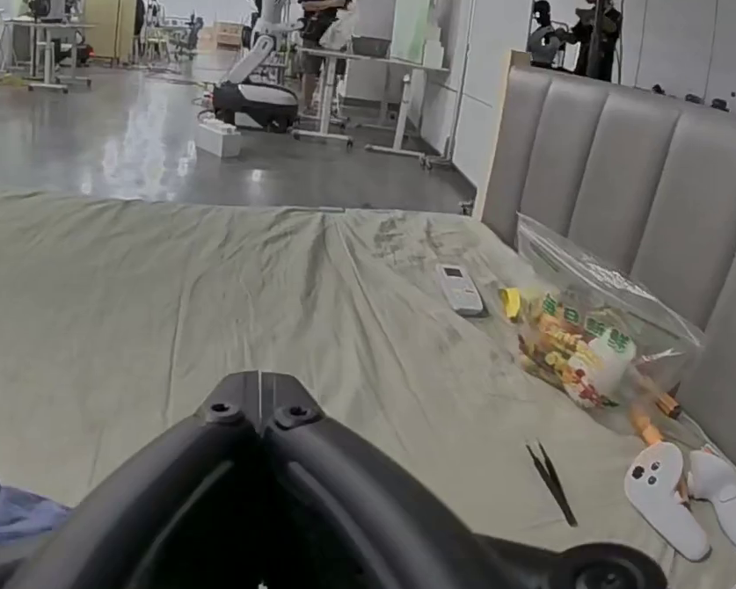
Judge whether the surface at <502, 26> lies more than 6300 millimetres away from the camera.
No.

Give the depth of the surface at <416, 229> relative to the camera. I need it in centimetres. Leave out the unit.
102.0

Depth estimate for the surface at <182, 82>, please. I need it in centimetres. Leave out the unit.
535.6

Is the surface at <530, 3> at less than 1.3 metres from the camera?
No.

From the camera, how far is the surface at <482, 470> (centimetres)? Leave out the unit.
48.2

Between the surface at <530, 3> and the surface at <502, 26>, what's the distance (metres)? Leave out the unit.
0.393

